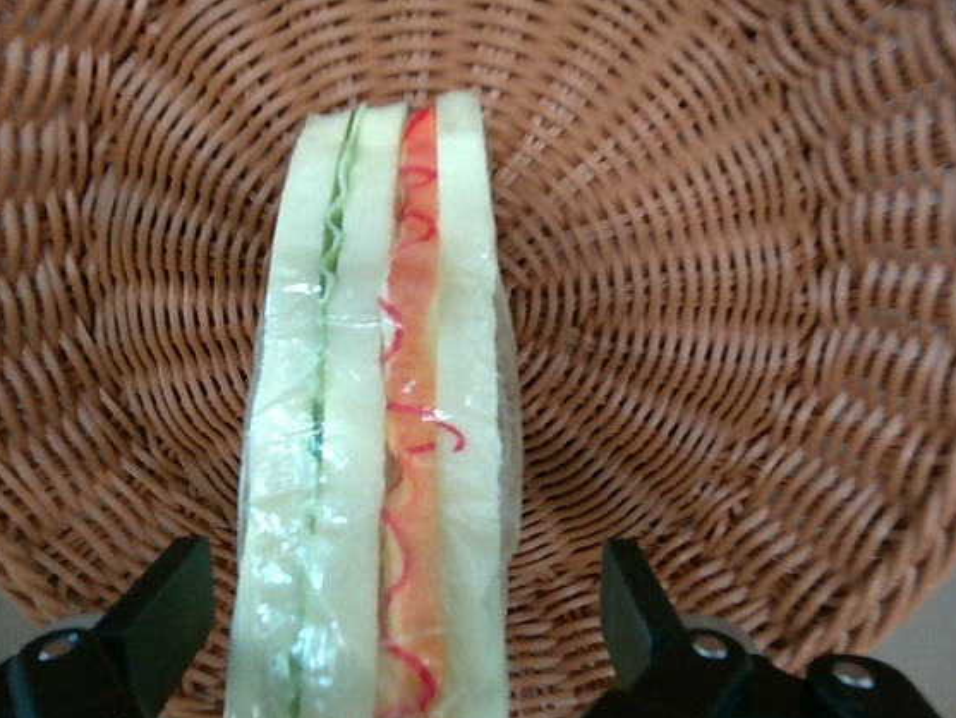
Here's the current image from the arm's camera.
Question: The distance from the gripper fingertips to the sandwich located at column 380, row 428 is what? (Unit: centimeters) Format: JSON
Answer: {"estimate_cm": 5}

